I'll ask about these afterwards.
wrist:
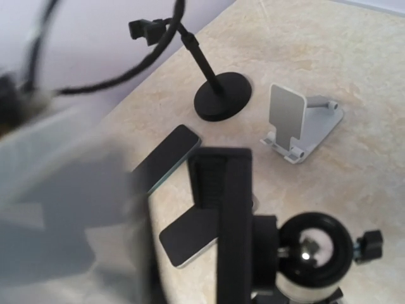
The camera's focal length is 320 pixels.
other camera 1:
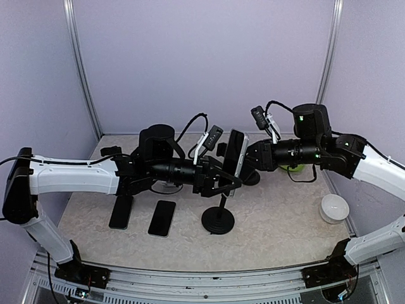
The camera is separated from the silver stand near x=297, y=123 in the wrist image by 411 millimetres.
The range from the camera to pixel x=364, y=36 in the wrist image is 530 millimetres.
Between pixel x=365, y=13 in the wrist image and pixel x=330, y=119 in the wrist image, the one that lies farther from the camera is pixel x=365, y=13 in the wrist image.
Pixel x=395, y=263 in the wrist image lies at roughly 319 millimetres from the camera.
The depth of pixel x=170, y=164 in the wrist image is 553 millimetres.
